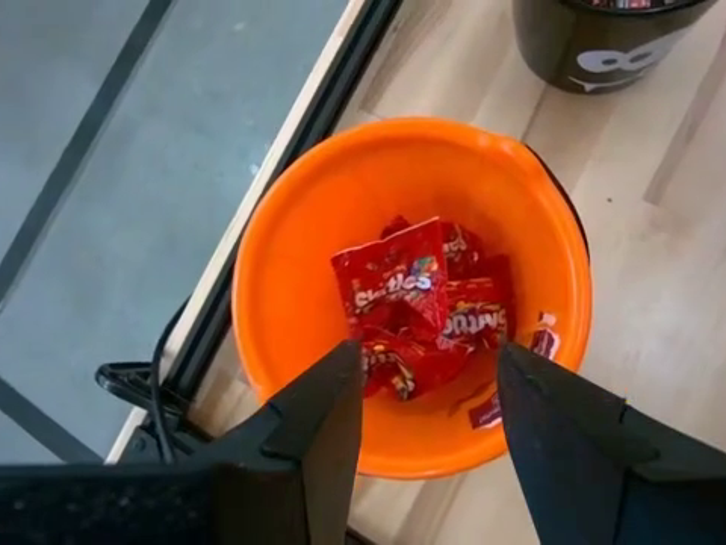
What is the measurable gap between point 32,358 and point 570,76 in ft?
5.244

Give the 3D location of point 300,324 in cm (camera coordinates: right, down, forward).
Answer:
(-3.4, 2.9, 27.5)

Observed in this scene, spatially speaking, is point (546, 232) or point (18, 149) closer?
point (546, 232)

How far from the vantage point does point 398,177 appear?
27.2 centimetres

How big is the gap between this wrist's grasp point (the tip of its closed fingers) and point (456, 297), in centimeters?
19.2

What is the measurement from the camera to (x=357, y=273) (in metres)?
0.309

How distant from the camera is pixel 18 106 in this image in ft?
5.247

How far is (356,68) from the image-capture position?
381mm

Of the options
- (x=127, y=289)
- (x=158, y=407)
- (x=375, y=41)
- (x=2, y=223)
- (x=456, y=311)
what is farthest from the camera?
(x=2, y=223)

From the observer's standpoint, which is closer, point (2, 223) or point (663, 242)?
point (663, 242)

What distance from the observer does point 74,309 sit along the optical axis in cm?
142.3

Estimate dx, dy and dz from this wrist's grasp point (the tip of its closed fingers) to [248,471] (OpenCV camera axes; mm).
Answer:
(-25, -3, -67)

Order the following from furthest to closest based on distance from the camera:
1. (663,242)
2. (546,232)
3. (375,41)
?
(375,41), (663,242), (546,232)

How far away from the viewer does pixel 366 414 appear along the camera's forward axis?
10.56 inches

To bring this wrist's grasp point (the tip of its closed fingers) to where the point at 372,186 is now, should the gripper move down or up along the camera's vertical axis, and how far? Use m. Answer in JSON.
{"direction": "up", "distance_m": 0.068}

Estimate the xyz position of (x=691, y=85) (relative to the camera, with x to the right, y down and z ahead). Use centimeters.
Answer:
(23.1, -13.1, 33.1)

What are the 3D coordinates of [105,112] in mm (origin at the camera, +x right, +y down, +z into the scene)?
(-773, -480, 1508)

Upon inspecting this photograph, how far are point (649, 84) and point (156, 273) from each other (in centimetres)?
129.4

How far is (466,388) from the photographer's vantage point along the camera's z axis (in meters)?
0.293

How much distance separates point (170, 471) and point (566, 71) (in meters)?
0.357

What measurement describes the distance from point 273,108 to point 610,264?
119.1 cm

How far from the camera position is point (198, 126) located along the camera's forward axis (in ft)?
4.626

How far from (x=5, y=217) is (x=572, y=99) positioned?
172.5cm

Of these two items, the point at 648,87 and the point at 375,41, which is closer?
the point at 648,87

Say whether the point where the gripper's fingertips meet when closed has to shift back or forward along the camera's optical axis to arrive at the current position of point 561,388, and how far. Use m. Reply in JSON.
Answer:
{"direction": "back", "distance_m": 0.029}

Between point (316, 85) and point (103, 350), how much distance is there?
4.115 ft

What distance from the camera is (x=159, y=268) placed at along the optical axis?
137.0cm
